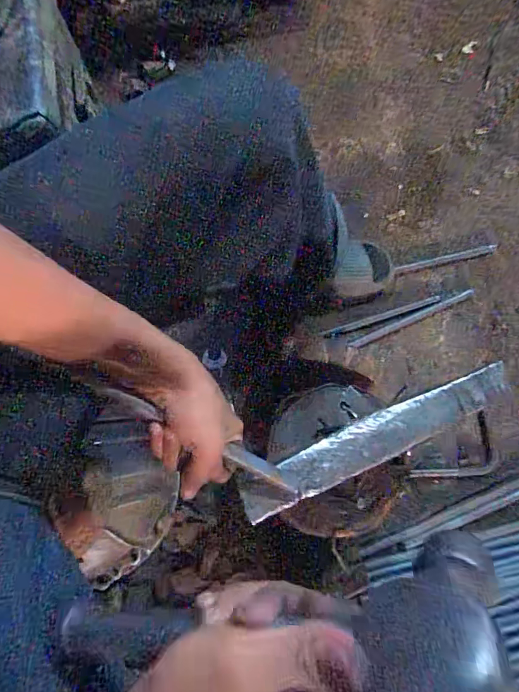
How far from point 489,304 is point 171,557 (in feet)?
2.445

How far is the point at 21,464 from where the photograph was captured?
0.304 meters

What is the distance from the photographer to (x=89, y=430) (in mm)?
333

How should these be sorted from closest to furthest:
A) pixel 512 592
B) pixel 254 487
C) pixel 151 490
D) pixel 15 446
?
pixel 15 446, pixel 151 490, pixel 254 487, pixel 512 592

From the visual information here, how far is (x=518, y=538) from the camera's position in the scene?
2.369ft

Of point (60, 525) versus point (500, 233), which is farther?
point (500, 233)

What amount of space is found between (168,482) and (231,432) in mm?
66

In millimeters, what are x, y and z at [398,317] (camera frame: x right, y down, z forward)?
(264, -53, 817)

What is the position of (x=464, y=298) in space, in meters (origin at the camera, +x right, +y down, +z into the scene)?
(0.396, -0.091, 0.830)

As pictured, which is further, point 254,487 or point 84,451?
point 254,487

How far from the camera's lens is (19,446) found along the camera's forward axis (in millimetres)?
305

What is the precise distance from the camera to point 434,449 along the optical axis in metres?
0.436

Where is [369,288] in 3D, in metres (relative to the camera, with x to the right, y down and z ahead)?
(0.204, -0.108, 0.800)

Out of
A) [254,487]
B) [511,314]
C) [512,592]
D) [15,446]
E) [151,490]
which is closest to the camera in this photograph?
[15,446]

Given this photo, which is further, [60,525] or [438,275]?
[438,275]

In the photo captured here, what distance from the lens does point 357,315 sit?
801mm

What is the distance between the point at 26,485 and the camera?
0.303m

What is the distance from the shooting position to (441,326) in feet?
2.689

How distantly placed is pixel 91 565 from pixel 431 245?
80.5 centimetres

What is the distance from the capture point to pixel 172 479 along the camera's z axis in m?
0.352

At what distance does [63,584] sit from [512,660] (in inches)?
28.10

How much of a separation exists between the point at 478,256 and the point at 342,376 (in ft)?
1.417

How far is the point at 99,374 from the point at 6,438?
0.075 metres
